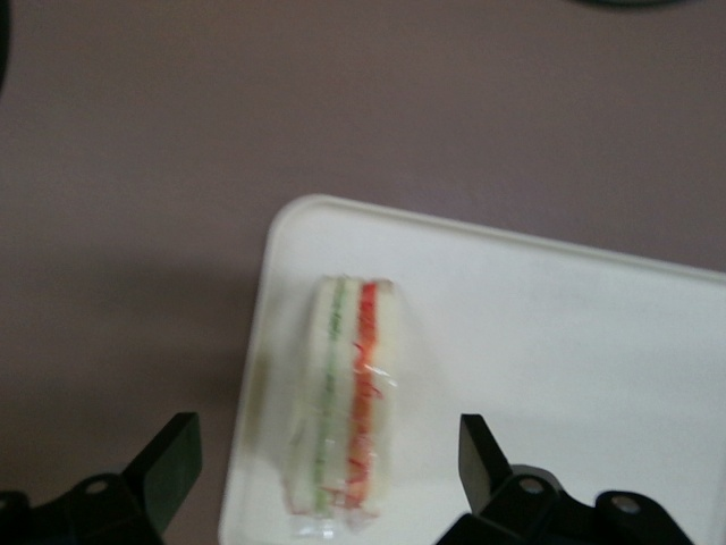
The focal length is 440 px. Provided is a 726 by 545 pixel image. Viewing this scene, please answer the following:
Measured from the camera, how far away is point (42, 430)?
0.299 metres

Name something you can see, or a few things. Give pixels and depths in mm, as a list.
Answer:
- sandwich (346,397): 244 mm
- cream tray (567,363): 320 mm

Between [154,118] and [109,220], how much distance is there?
7.5cm

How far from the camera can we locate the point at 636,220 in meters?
0.320

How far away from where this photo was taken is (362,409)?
0.243m

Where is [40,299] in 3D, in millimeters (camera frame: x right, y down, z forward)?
(-220, 14, 295)

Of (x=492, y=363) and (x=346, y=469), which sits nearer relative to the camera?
(x=346, y=469)

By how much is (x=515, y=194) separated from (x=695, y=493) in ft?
0.868

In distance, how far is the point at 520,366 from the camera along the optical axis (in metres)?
0.317

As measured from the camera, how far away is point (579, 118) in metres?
0.314

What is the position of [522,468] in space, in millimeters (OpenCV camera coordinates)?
(108, 131, 302)

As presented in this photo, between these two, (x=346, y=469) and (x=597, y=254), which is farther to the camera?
(x=597, y=254)

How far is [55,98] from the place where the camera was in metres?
0.290

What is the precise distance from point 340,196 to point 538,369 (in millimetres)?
188

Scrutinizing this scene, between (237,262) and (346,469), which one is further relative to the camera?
(237,262)

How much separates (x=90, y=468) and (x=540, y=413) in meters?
0.320

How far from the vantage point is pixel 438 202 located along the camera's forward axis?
31.0 cm

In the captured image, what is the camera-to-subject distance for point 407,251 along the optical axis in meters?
0.308
